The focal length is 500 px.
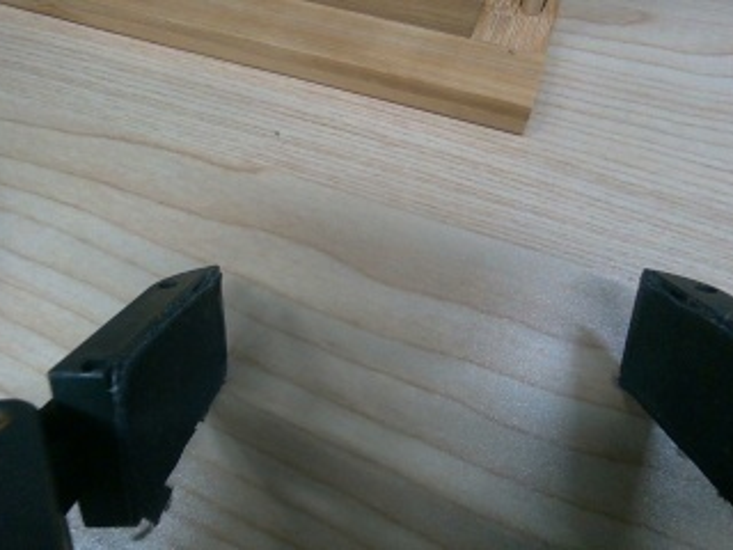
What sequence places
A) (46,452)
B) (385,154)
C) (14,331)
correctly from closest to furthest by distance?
(46,452)
(14,331)
(385,154)

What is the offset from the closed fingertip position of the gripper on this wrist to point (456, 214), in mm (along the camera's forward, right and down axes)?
(5, 11, -23)

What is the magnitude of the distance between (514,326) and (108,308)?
8.6 centimetres

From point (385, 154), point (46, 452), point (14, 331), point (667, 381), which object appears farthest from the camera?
point (385, 154)

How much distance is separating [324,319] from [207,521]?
4.3 cm

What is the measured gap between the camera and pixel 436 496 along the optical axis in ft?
0.291

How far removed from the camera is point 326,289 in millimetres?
108

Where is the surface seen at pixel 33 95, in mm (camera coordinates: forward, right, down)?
(138, -92, -50)

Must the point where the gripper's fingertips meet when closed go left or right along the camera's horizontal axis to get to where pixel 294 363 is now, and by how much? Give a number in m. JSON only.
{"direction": "left", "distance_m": 0.025}

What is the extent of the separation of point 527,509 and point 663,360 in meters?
0.035

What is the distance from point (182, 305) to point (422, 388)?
4.8 centimetres

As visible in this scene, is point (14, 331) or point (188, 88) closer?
point (14, 331)

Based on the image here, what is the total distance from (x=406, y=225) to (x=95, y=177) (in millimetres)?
78

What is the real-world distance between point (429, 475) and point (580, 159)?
0.279 feet

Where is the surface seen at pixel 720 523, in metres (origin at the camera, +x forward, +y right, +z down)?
(0.086, 0.063, 0.044)

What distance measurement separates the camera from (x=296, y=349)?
10.2 centimetres

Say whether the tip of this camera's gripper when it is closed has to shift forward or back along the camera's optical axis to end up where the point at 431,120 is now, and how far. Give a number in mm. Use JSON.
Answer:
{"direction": "forward", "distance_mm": 18}

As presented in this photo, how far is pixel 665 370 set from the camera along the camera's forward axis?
78mm

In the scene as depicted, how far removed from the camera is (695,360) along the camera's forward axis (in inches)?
2.82

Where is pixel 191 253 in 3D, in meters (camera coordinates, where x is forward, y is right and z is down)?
(0.113, -0.040, -0.005)

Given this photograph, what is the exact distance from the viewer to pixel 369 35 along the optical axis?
13.2 centimetres

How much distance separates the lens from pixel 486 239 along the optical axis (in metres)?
0.114

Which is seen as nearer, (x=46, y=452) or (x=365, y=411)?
(x=46, y=452)

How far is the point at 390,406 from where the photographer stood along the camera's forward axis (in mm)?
96

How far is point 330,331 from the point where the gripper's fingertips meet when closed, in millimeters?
20

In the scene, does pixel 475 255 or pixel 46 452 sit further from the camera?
pixel 475 255

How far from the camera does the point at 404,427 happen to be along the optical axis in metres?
0.095
